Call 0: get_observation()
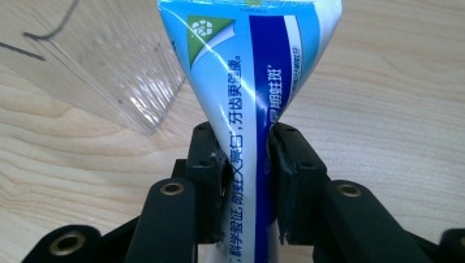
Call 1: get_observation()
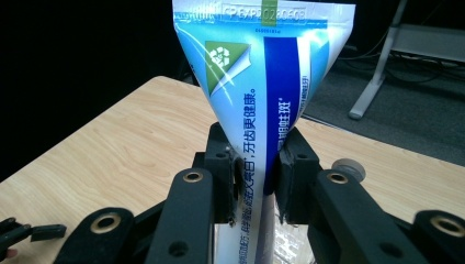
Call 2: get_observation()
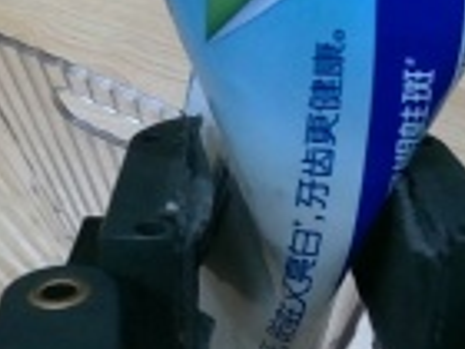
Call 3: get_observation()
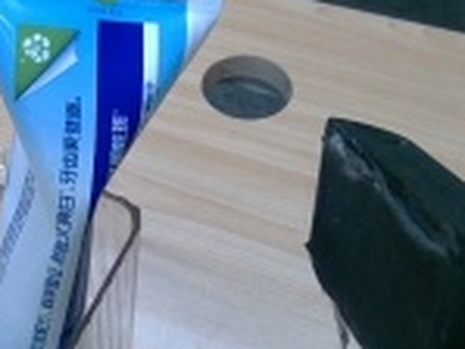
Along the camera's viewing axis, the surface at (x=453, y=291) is 7.7cm out.
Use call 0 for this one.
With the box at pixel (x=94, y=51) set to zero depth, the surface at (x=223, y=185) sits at -3.5cm.
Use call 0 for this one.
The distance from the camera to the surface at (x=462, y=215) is 15.8cm.
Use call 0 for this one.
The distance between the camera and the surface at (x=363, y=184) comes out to 17.0cm.
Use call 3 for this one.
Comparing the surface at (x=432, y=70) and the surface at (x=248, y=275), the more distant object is the surface at (x=432, y=70).
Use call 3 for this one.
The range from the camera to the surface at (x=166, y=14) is 15.3cm.
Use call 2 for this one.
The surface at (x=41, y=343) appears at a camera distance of 6.3cm.
